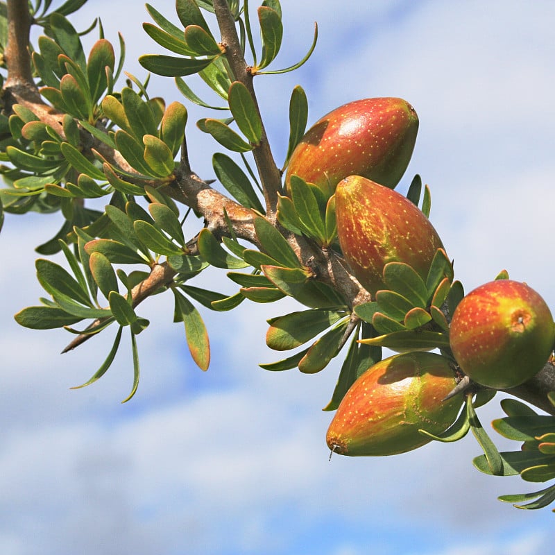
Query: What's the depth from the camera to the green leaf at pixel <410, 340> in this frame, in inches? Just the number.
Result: 10.5
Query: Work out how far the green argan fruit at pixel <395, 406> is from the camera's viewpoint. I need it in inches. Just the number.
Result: 10.4
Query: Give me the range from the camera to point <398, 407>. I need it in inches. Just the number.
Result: 10.4
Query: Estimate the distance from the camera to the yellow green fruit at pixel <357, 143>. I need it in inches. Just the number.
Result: 11.2
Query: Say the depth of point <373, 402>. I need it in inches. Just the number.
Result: 10.5
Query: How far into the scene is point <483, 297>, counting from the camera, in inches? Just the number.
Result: 9.9
